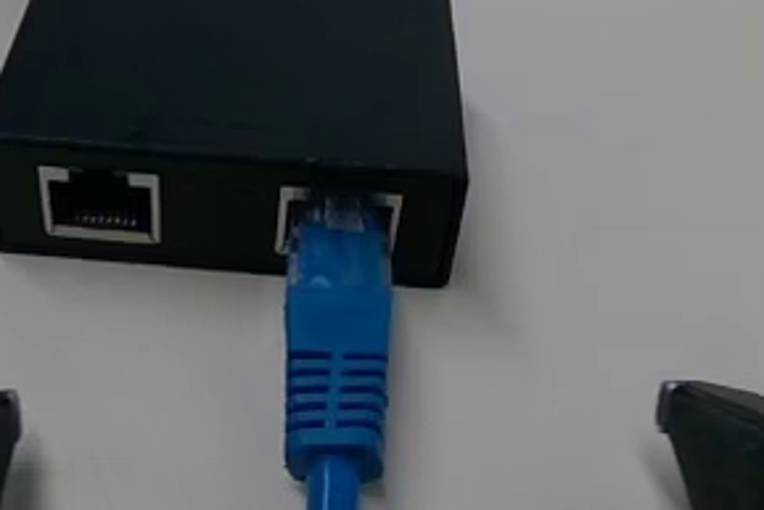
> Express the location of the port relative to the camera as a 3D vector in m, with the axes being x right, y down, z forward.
-0.015, -0.014, 0.121
